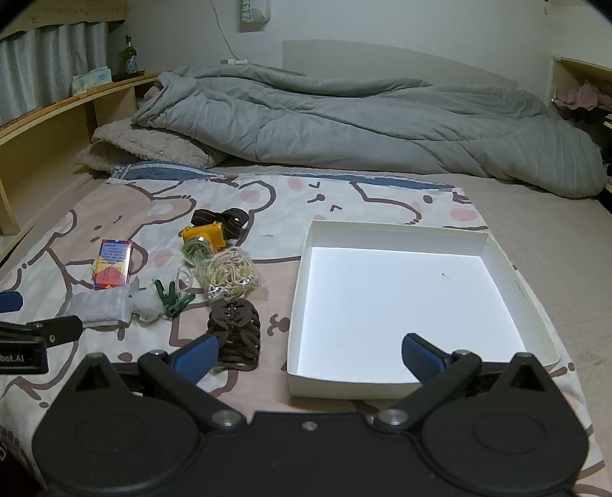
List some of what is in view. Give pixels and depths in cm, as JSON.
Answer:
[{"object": "green clip", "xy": [172, 298], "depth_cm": 34.0}, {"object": "colourful card box", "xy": [112, 264], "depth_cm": 37.9}, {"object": "grey foil packet", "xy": [101, 308], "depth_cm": 32.9}, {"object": "empty white box", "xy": [398, 233], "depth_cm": 44.8}, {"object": "yellow headlamp", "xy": [205, 233], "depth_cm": 45.4}]

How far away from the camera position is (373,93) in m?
0.958

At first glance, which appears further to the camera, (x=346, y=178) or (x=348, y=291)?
(x=346, y=178)

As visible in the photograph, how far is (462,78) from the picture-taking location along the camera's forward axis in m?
0.981

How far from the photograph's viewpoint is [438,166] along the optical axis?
0.767 metres

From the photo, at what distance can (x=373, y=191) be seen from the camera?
607mm

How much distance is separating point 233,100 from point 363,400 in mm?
889

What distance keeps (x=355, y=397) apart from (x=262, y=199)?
44.4 cm

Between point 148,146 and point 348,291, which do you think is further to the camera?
point 148,146

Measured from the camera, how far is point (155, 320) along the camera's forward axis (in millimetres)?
337

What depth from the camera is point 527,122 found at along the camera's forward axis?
2.641 ft

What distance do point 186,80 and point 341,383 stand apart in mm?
945

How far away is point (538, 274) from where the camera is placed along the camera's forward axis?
1.424 ft

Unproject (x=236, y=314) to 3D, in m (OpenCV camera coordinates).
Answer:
(-0.084, 0.053, 0.305)

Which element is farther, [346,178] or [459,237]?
[346,178]

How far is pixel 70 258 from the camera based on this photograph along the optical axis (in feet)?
1.347

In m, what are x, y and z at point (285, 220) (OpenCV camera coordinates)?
(-0.050, -0.086, 0.535)

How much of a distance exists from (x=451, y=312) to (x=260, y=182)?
0.472m
